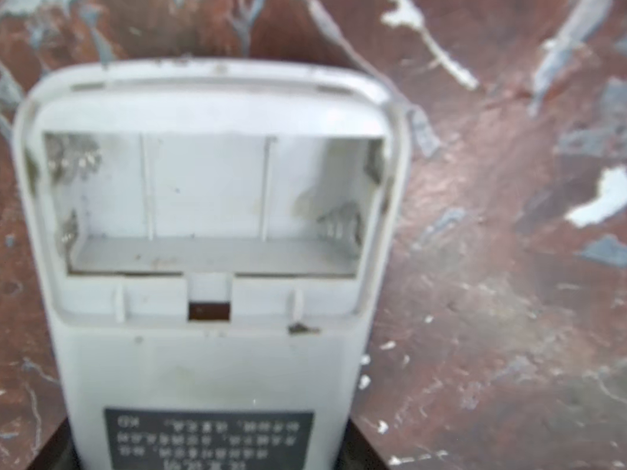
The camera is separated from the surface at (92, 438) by 6.7 centimetres.
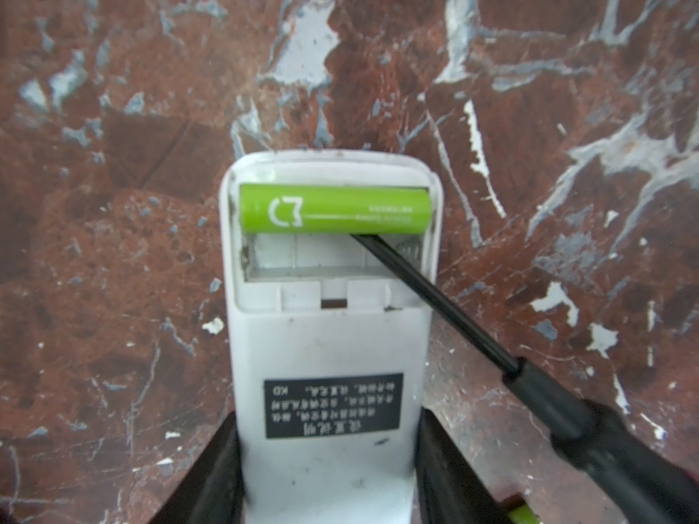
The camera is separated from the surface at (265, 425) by 7.7 centimetres.
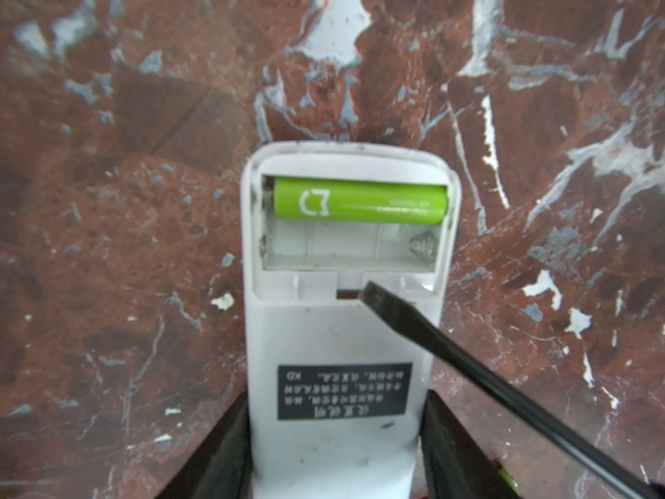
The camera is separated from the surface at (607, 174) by 8.8 centimetres.
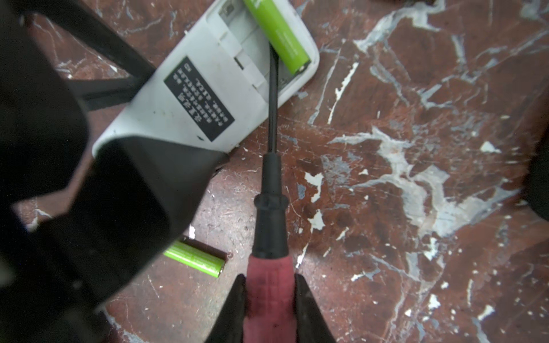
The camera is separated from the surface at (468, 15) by 9.3 centimetres.
